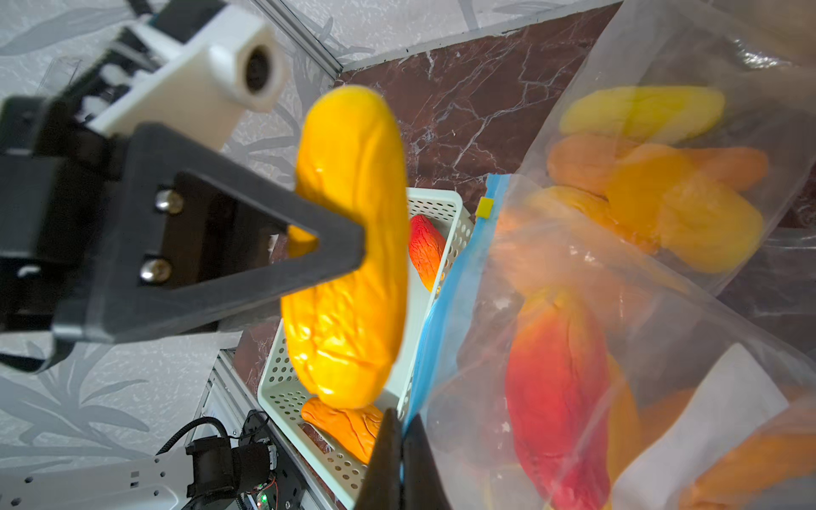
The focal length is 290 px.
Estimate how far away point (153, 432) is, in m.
0.66
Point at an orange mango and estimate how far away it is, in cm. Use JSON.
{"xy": [426, 245], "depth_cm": 37.0}
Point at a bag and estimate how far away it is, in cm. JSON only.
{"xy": [678, 130], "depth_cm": 25.3}
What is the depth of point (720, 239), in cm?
20.8
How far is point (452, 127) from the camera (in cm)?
45.2
